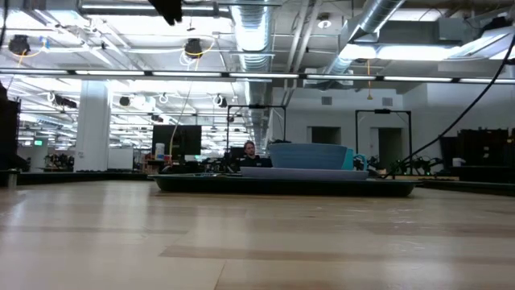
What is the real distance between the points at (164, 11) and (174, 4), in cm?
4.0
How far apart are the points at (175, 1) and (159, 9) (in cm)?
4.4
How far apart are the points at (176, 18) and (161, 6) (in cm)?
4.6
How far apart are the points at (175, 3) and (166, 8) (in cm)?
4.1
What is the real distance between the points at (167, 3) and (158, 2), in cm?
4.4
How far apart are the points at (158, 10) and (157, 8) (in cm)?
0.4
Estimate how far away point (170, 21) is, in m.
0.548
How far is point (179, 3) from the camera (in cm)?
51.9
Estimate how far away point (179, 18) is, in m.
0.531
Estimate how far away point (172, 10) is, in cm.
51.4
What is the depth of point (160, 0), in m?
0.533
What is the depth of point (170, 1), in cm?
50.3
